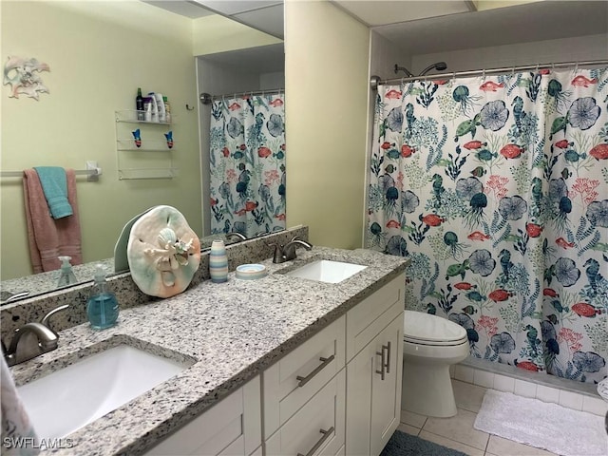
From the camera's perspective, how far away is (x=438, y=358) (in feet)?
7.03

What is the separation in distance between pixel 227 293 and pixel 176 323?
284 mm

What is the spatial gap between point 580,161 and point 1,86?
248 cm

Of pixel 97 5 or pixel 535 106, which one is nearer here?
pixel 97 5

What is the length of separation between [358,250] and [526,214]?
1.00m

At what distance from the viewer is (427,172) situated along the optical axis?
2.60 metres

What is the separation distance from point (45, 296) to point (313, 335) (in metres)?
0.70

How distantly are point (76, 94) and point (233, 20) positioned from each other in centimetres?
76

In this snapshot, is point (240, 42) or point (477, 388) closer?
point (240, 42)

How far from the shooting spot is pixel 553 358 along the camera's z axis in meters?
2.48

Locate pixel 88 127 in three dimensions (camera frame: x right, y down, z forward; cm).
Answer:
(-60, -28, 121)

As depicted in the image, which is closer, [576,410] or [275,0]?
[275,0]

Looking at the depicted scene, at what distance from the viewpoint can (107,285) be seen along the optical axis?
48.9 inches

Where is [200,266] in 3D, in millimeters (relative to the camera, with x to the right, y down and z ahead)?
(-371, 139, 1567)

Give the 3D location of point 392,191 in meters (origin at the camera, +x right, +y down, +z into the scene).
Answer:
(0.56, -0.23, 2.72)

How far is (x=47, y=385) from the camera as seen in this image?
0.96m

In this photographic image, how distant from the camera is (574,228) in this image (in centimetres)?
232

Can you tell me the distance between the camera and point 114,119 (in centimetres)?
127

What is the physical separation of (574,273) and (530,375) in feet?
2.04

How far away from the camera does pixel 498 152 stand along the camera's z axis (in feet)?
7.91

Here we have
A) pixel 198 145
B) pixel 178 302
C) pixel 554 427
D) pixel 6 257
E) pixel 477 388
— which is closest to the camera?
pixel 6 257

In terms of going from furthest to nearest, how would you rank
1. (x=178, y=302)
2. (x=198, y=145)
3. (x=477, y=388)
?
1. (x=477, y=388)
2. (x=198, y=145)
3. (x=178, y=302)

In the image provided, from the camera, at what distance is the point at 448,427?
2.16 meters
